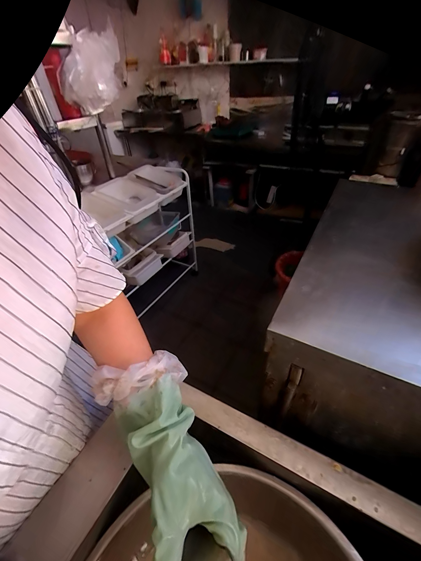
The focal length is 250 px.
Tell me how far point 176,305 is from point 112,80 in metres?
1.322

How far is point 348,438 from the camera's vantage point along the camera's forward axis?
389 mm

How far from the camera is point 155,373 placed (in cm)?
30.5

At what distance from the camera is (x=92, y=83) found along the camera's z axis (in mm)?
1037

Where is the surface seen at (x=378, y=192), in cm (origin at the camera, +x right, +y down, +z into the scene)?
(46.6, -24.5, 69.8)

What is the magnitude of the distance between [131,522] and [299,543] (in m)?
0.259

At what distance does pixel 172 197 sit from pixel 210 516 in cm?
142.2

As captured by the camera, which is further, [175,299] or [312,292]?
[175,299]

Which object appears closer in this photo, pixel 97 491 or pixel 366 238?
pixel 97 491

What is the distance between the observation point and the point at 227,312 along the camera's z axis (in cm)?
170.8

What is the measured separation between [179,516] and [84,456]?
202 millimetres

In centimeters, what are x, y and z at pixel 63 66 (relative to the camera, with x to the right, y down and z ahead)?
(-59.7, -86.9, 102.1)

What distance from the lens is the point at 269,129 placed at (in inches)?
97.10

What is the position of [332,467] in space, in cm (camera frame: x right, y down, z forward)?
(16.9, 25.8, 34.8)

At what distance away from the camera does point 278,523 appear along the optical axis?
400 mm

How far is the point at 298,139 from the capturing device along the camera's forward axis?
2.014 metres

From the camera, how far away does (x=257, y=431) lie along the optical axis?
0.386m

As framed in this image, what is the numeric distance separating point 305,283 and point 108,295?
0.296 metres

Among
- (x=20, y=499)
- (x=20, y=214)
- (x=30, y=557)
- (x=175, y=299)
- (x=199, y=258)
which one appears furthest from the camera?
(x=199, y=258)

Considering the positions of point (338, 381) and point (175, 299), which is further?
point (175, 299)

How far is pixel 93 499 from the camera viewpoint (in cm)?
34.4

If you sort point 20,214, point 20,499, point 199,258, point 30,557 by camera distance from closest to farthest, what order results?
point 20,214
point 20,499
point 30,557
point 199,258

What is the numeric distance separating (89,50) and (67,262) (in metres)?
1.286
